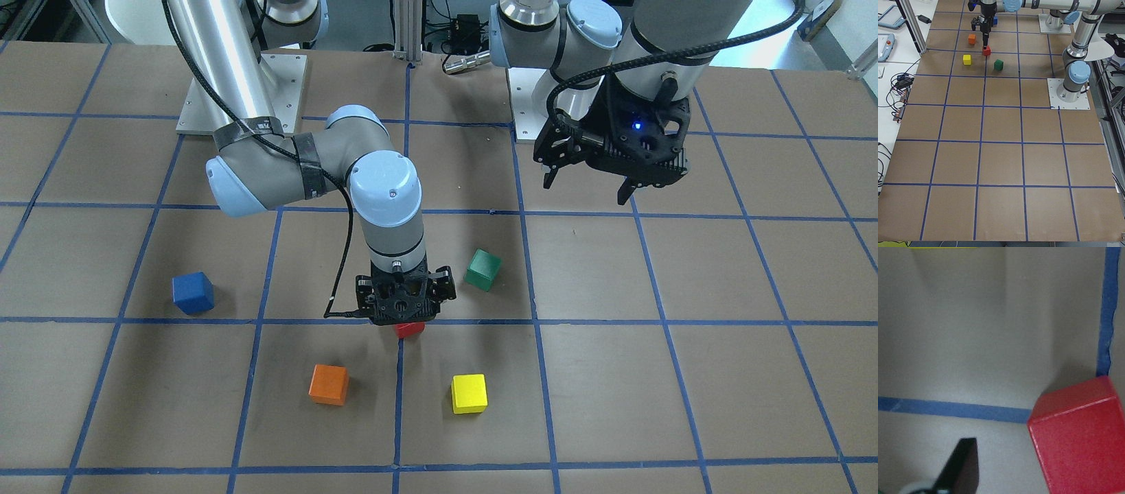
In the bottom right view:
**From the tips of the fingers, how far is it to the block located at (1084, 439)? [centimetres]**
0.7 cm

